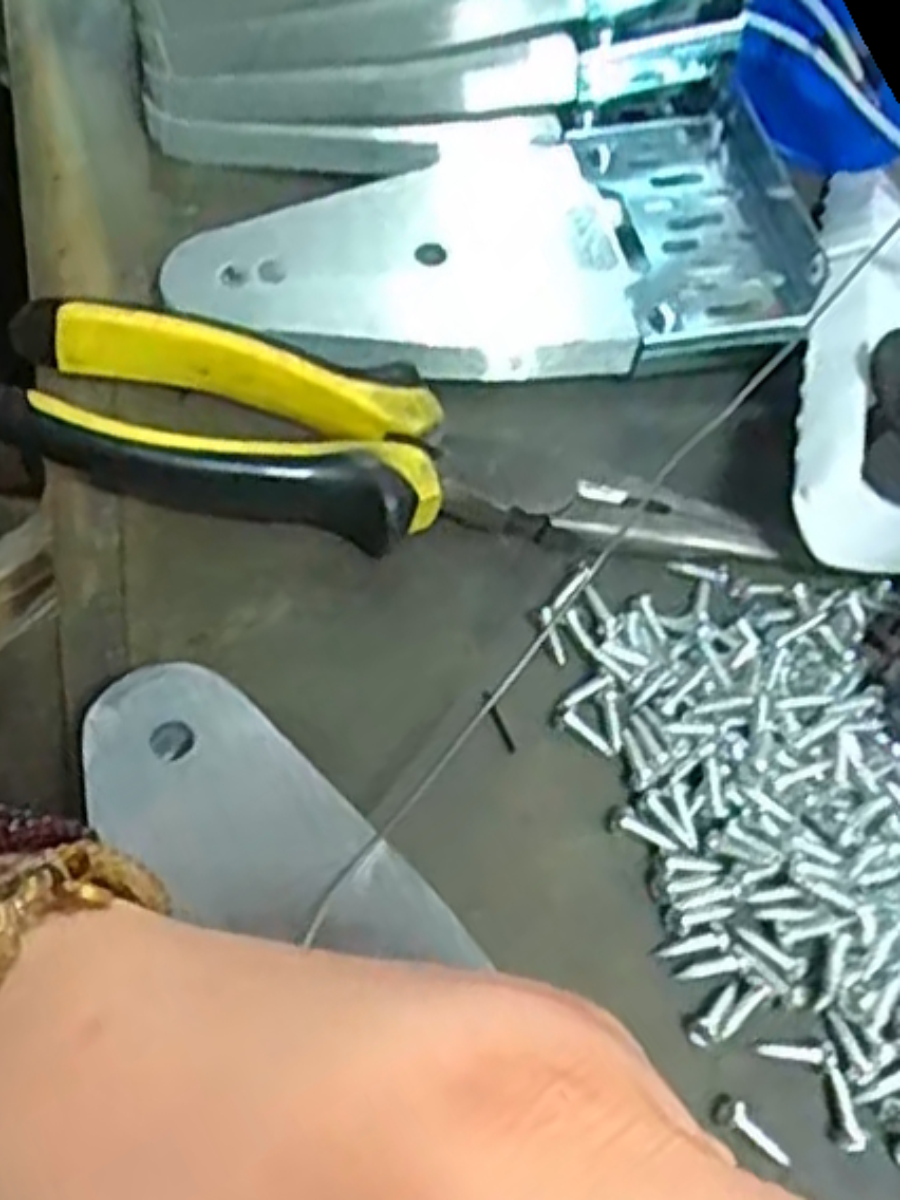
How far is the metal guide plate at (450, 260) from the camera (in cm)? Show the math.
Edges: (166, 308), (807, 209)
Physical size ~ 16.9 cm
Size in pixels = sqrt((807 - 166)**2 + (308 - 209)**2) = 649 px
Focal length ~ 1240 px
Depth = focal length * physical size / size in pixels = 1240 * 16.9 / 649 = 32.3 cm
